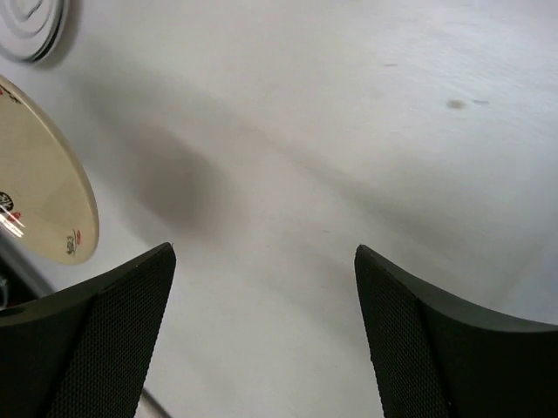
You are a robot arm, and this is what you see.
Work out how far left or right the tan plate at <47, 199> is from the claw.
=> 17.3 centimeters left
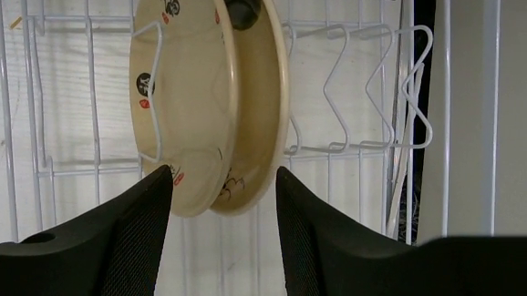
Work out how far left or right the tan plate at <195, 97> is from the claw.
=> 2.0 centimeters left
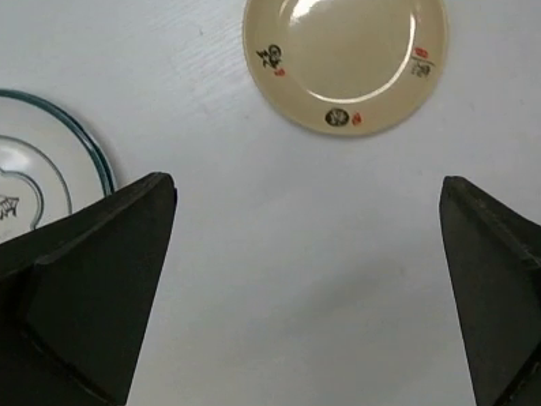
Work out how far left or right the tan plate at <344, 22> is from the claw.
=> 1.9 centimeters right
